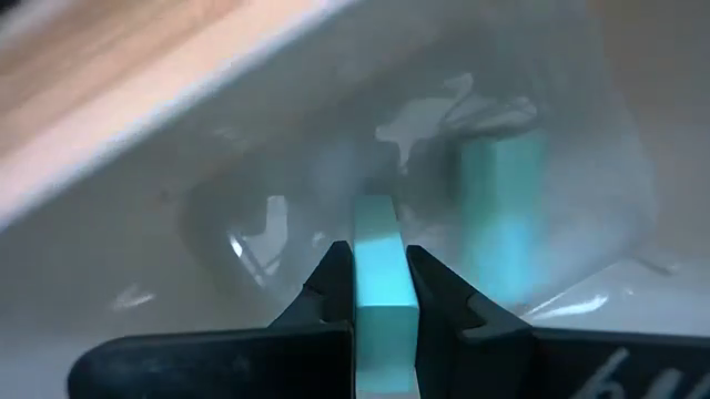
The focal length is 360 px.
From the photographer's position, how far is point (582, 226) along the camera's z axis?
6.03 inches

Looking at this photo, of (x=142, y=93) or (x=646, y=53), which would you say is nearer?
(x=646, y=53)

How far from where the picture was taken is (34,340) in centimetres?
15.2

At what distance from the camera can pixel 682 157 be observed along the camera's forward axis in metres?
0.12

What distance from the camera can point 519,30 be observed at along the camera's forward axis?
13.4 cm

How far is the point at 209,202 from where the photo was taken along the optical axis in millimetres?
141

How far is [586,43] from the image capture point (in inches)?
5.12

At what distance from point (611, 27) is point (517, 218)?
0.07 metres

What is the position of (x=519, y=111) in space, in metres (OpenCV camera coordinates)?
(0.064, -0.036, 0.141)

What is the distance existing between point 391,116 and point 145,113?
3.70 inches

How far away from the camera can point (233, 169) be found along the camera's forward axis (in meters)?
0.14

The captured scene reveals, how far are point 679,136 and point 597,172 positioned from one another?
30 millimetres

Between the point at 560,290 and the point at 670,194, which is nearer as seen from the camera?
the point at 670,194

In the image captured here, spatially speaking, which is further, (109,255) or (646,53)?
(109,255)

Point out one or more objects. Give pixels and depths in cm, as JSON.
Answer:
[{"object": "block", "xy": [377, 276], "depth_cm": 8.4}]

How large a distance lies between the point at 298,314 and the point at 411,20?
11.3 cm

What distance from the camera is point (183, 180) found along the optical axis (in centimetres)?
13.8

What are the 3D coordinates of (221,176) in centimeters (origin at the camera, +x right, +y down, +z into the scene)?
(-5.3, -1.0, 13.9)
